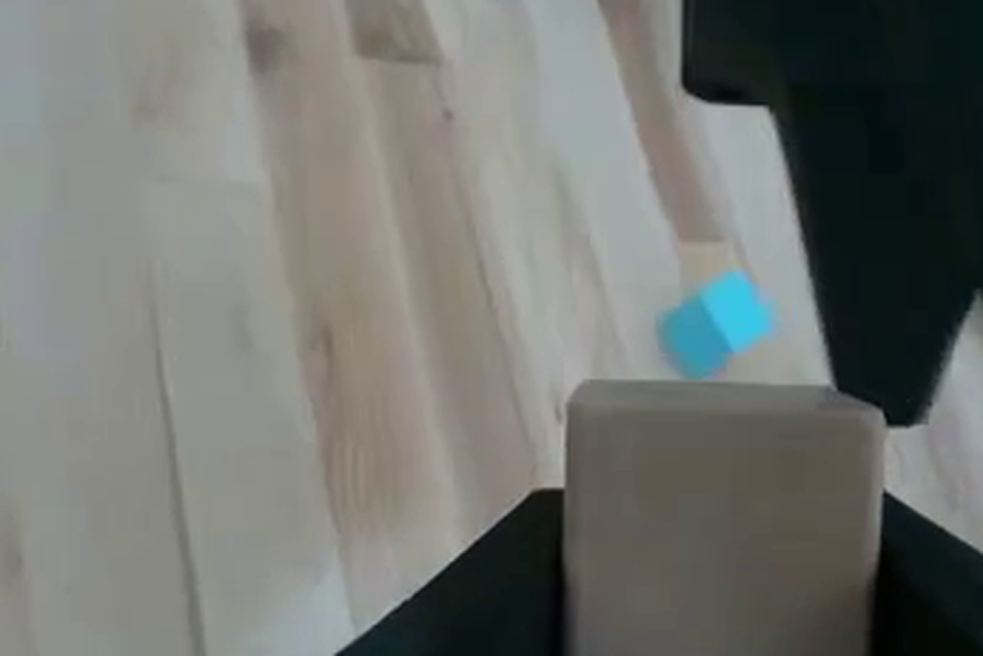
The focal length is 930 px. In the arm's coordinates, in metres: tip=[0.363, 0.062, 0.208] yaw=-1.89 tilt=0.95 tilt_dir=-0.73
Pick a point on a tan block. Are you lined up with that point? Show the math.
Tan block: pixel (722, 600)
Spot straight below the gripper: (686, 533)
Error right in the image ~ -0.008 m, ignoring height (the point only appears right of the landing spot because of the viewpoint)
Error up in the image ~ -0.013 m
Image right, in the arm's axes = (cos(yaw), sin(yaw)) = (cos(-1.89), sin(-1.89)) = (-0.314, -0.949)
Image up, in the arm's axes = (-sin(yaw), cos(yaw)) = (0.949, -0.314)
Move = error right * image right + error up * image up = -0.008 * (-0.314, -0.949) + (-0.013) * (0.949, -0.314) = (-0.010, 0.012) m
Goal = tip + move = (0.363, 0.062) + (-0.010, 0.012) = (0.353, 0.074) m
Distance to move = sqrt((-0.010)**2 + 0.012**2) = 0.016 m
Lined up (within 0.02 m)? 0.016 < 0.02, so yes
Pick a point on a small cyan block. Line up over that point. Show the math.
Small cyan block: pixel (722, 326)
Spot straight below the gripper: (686, 533)
Error right in the image ~ 0.147 m
Error up in the image ~ 0.161 m
Image right, in the arm's axes = (cos(yaw), sin(yaw)) = (cos(-1.89), sin(-1.89)) = (-0.314, -0.949)
Image up, in the arm's axes = (-sin(yaw), cos(yaw)) = (0.949, -0.314)
Move = error right * image right + error up * image up = 0.147 * (-0.314, -0.949) + 0.161 * (0.949, -0.314) = (0.107, -0.190) m
Goal = tip + move = (0.363, 0.062) + (0.107, -0.190) = (0.470, -0.128) m
Distance to move = sqrt(0.107**2 + (-0.190)**2) = 0.218 m
Already lined up (within 0.02 m)? 0.218 >= 0.02, so no
